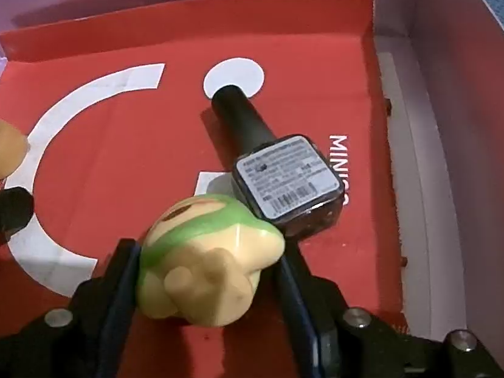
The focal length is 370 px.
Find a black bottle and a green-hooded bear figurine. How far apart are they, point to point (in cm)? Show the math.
Black bottle: at (278, 169), depth ≈ 13.0 cm
Green-hooded bear figurine: at (205, 266), depth ≈ 9.5 cm
Difference across the image ≈ 3.5 cm
Depth difference = 13.0 - 9.5 = 3.5 cm
Total distance = √(difference across the image² + depth difference²) = √(3.5² + 3.5²) = 4.9 cm
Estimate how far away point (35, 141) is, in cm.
19.9
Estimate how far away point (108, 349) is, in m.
0.07
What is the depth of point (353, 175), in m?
0.14
